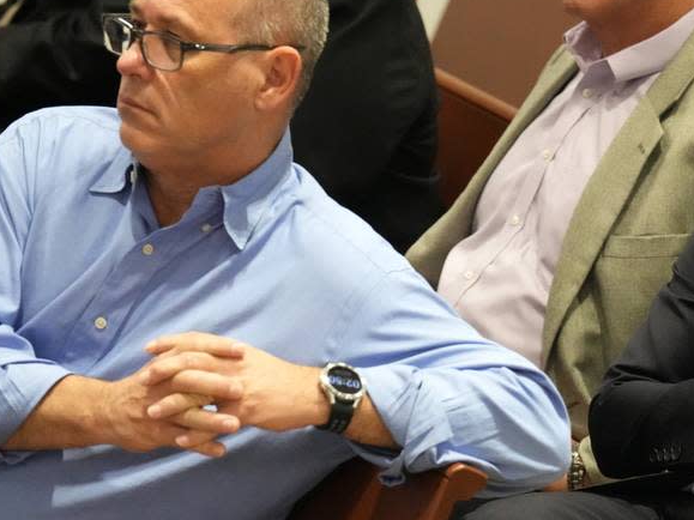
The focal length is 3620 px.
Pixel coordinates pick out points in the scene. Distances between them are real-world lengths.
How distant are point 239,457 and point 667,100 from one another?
1.59 m

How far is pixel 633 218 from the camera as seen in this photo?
16.5ft

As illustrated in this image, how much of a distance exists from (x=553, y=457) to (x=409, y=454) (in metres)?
0.36

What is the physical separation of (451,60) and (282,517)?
4189 mm

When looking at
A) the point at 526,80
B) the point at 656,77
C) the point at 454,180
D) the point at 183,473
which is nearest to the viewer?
the point at 183,473

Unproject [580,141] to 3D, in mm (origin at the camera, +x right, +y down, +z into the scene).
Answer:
(347, -175, 5369)

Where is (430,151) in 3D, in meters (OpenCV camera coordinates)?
(0.13, -0.17, 5.82)

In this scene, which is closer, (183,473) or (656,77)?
(183,473)

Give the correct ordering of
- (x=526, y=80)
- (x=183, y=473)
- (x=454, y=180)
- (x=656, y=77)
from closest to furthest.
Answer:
(x=183, y=473), (x=656, y=77), (x=454, y=180), (x=526, y=80)

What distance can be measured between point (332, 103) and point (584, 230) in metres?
0.63

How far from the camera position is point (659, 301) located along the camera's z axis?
467 centimetres

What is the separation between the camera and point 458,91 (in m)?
6.20

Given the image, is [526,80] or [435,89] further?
[526,80]

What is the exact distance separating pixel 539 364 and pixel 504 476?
1.22 meters

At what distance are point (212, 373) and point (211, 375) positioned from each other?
18 millimetres

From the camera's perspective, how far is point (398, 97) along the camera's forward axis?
5.58m

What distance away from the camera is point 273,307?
12.8 ft

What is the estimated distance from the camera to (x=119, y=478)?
3812mm

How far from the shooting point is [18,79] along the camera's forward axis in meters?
6.49

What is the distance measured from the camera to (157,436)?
362 cm

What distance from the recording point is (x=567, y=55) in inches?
225

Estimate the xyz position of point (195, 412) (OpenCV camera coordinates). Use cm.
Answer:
(-15, 15, 356)

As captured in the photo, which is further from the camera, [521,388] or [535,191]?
[535,191]
